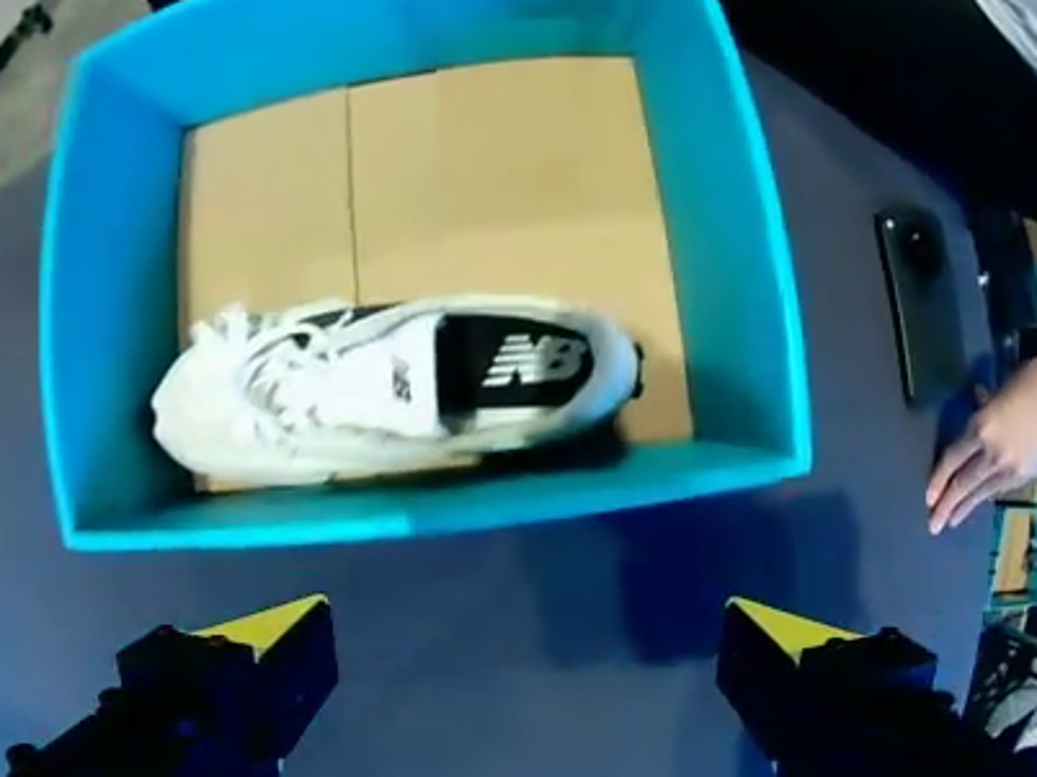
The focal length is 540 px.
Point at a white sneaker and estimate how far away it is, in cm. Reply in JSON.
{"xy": [313, 393], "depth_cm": 24.8}
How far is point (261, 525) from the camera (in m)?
0.212
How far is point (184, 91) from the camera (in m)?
0.276
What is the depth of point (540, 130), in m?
0.340
